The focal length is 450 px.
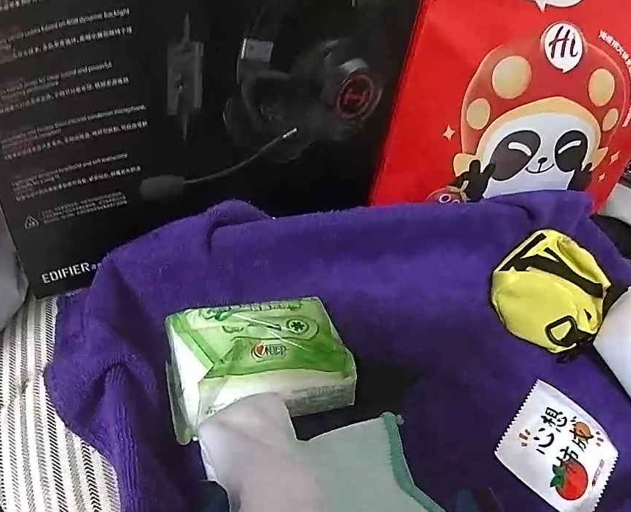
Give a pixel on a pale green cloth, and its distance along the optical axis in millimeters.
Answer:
[388,489], 149 millimeters

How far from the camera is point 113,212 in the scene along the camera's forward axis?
21.7cm

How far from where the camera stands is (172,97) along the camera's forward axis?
0.193 metres

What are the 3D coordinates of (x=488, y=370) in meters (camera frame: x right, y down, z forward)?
(0.093, 0.058, 0.223)

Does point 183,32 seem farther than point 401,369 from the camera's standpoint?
No

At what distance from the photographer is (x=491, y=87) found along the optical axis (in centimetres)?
24.3

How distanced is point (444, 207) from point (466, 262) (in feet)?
0.128

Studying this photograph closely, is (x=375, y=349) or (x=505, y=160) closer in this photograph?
(x=375, y=349)

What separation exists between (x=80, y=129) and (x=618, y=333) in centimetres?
28.6

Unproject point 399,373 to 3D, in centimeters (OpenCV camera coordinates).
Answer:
(4.2, 5.7, 21.4)

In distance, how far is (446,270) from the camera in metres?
0.275

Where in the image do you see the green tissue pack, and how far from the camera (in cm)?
[263, 357], 18.3 cm

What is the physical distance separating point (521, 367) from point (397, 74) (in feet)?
0.572

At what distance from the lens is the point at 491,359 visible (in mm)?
229

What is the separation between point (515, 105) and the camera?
0.253 meters

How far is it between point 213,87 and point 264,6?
0.146 feet

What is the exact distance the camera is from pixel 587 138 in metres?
0.283

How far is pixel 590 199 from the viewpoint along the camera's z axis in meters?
0.306

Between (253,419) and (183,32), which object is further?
(183,32)

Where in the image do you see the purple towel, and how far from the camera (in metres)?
(410, 320), 0.241 metres
